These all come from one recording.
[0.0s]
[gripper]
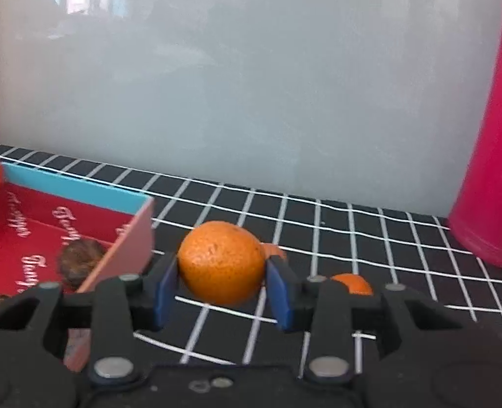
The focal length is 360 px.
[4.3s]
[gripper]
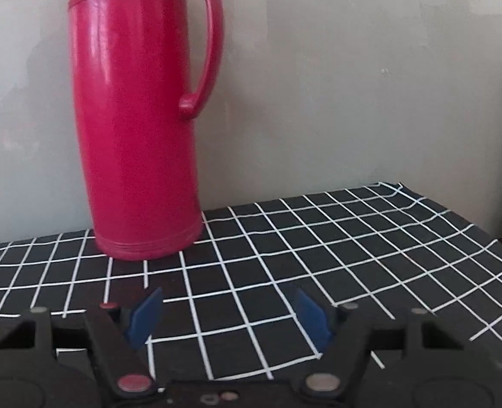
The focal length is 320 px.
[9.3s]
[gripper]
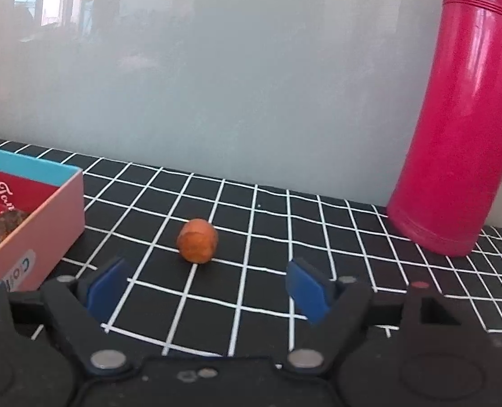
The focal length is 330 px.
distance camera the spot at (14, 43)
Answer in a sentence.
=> The spot at (14, 43) lies at roughly 35.7 cm from the camera.
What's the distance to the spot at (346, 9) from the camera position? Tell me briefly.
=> The depth at the spot at (346, 9) is 34.2 cm.
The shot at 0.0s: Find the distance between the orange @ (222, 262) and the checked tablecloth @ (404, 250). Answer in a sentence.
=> Measured point to point, the orange @ (222, 262) and the checked tablecloth @ (404, 250) are 29.6 cm apart.
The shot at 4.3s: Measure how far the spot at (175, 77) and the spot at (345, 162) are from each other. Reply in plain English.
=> Straight-line distance, the spot at (175, 77) to the spot at (345, 162): 32.4 cm.
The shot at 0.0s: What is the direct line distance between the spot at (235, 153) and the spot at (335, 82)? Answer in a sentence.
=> A string stretched from the spot at (235, 153) to the spot at (335, 82) would measure 15.3 cm.
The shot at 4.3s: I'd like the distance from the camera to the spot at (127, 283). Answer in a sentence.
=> Looking through the camera, the spot at (127, 283) is about 28.6 cm away.
